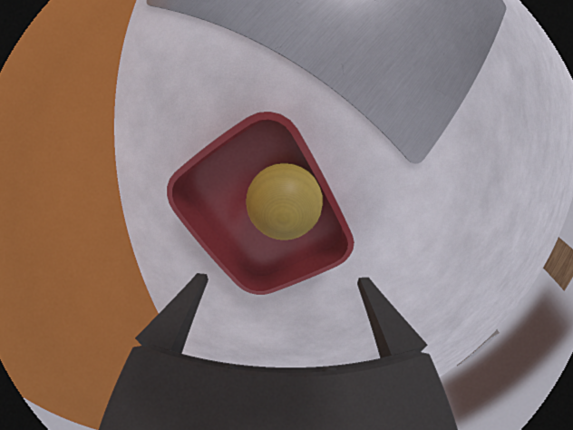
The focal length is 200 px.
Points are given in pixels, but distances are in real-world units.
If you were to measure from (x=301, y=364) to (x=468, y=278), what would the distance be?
28.6 cm

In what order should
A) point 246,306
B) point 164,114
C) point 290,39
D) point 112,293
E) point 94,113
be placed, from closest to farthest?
point 290,39
point 164,114
point 246,306
point 94,113
point 112,293

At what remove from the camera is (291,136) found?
0.380ft

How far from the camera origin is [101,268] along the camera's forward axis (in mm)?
350

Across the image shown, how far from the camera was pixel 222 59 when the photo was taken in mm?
95

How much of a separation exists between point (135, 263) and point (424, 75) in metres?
0.782

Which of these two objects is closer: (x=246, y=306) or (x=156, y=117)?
(x=156, y=117)

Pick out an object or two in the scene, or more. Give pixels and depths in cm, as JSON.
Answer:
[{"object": "tray", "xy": [227, 217], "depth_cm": 14.0}, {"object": "ball", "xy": [284, 201], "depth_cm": 9.0}]

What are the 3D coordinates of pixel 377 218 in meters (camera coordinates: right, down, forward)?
(0.071, 0.002, 0.143)

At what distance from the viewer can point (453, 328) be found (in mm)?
247

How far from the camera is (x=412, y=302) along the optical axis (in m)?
0.192

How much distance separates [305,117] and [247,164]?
1.90 inches

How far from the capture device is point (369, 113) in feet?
0.356

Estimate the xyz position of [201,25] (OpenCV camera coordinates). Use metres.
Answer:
(-0.057, -0.128, 0.081)

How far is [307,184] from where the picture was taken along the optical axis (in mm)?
95

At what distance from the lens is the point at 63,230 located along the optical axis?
22.3 cm

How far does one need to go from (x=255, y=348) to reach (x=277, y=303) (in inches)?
4.62
